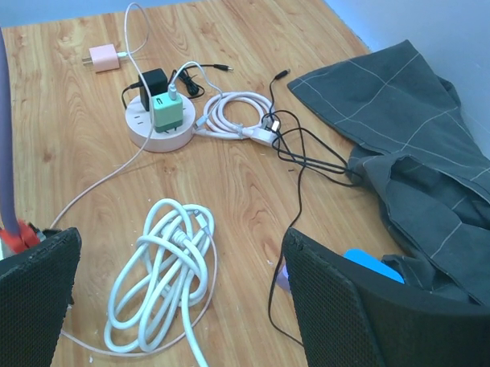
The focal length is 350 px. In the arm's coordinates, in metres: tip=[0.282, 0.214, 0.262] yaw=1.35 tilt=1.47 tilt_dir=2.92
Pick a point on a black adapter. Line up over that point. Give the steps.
Black adapter: at (156, 78)
Where the gripper would land: (170, 348)
Gap right in the image ~ -0.035 m
Gap up in the image ~ 0.319 m
Image right, in the arm's axes = (cos(yaw), sin(yaw)) = (cos(1.35), sin(1.35)) = (0.219, 0.976)
Image up, in the arm's axes = (-sin(yaw), cos(yaw)) = (-0.976, 0.219)
Move = gap right * image right + gap up * image up = -0.035 * (0.219, 0.976) + 0.319 * (-0.976, 0.219) = (-0.319, 0.036) m
New position = tip + move = (0.282, 0.214) + (-0.319, 0.036) = (-0.037, 0.250) m
Length of the move = sqrt((-0.319)**2 + 0.036**2) = 0.321 m
Already lined up (within 0.02 m)? 0.321 >= 0.02, so no
